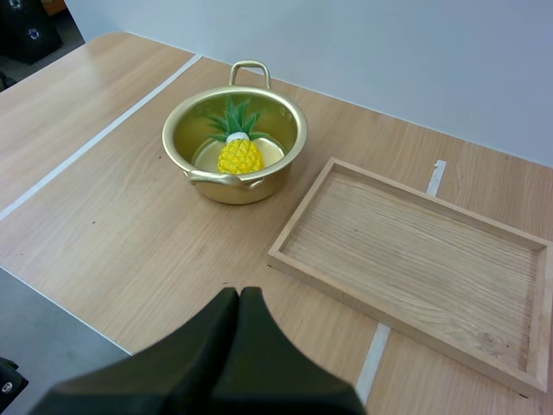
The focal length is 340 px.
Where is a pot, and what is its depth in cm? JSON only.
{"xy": [188, 146], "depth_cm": 42.1}
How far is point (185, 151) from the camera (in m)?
0.41
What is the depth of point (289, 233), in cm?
35.7
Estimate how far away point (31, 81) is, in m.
0.56
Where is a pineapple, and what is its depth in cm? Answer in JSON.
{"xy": [240, 157], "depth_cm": 38.9}
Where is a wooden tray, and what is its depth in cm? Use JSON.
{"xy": [452, 277], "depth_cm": 34.3}
